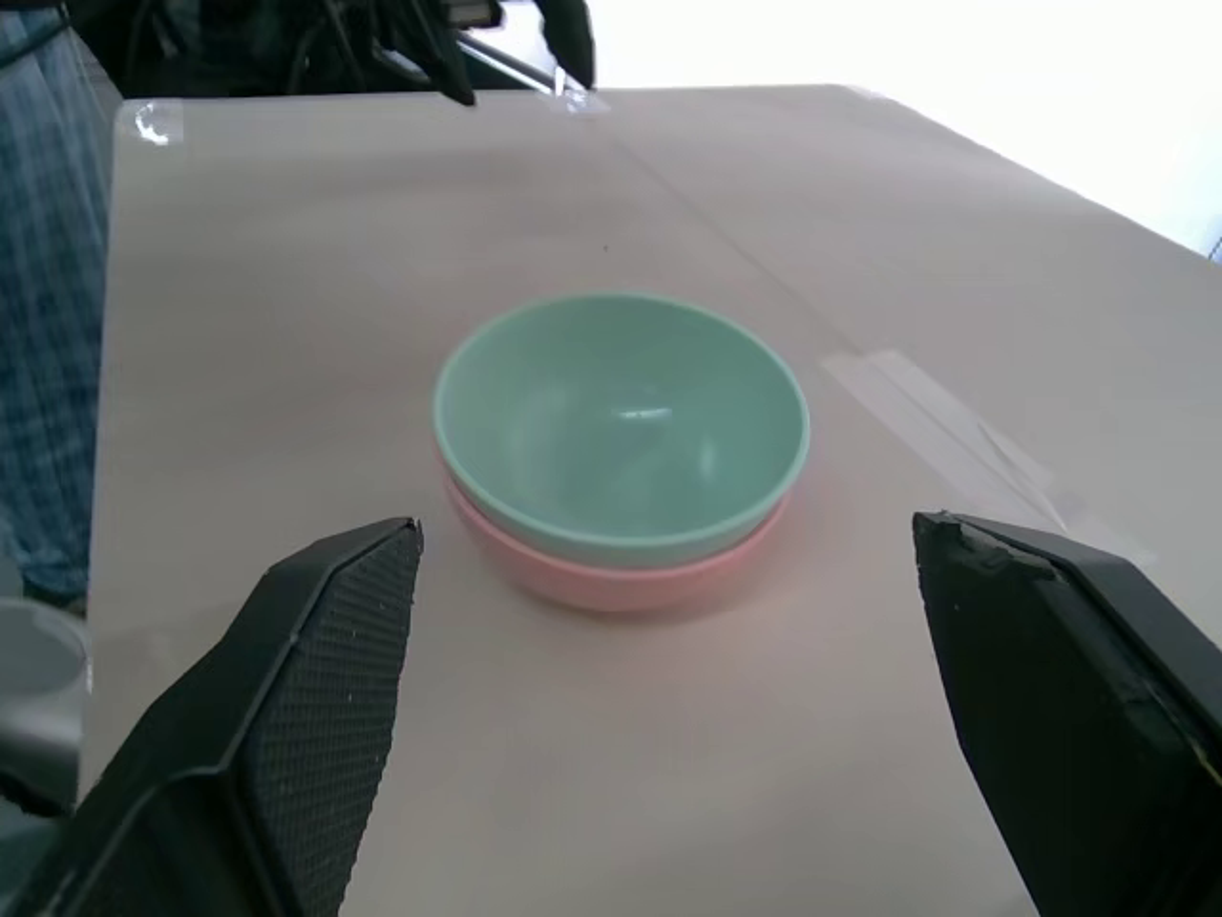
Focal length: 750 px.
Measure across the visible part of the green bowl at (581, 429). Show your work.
True span ~ 13.3 cm
Edge pixels: (436, 429), (808, 429)
Span in the image = 808 - 436 = 372 px
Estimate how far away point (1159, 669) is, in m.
0.062
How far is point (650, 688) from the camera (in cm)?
26.2
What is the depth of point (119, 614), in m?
0.269
